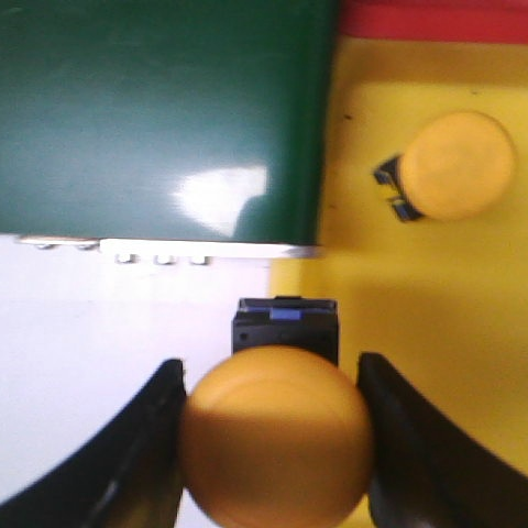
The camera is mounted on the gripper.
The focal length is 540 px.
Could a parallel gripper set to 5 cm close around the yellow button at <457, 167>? yes
